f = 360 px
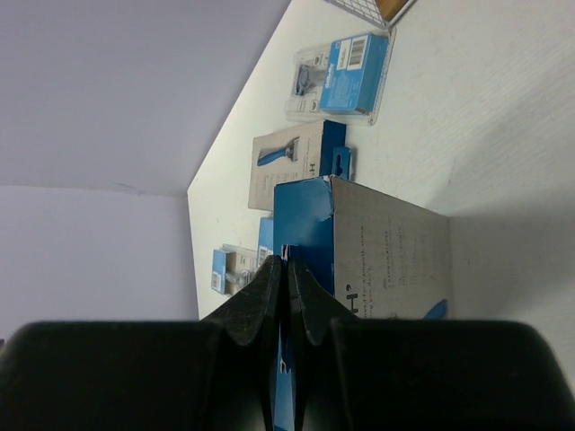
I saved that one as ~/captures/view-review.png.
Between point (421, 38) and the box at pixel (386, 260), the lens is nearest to the box at pixel (386, 260).
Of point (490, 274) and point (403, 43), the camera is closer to point (490, 274).
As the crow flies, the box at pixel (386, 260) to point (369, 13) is 12.7 in.
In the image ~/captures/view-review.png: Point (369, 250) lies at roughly 6.7 in from the camera.
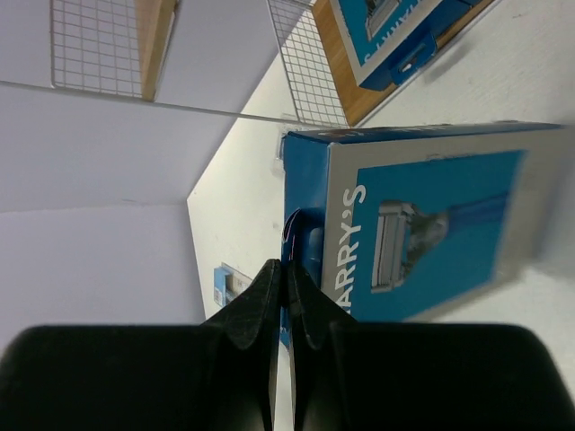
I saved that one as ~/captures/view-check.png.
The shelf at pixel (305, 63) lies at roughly 20.1 in from the camera.
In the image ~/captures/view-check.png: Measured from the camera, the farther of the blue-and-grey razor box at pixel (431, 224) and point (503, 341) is the blue-and-grey razor box at pixel (431, 224).
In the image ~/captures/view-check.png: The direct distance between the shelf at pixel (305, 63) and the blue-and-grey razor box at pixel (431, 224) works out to 16.0 in.
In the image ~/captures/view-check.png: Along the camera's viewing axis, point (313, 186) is 5.6 in out.
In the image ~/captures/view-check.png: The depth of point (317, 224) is 5.6 in.
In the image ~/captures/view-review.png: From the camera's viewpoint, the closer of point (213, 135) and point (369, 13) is point (369, 13).
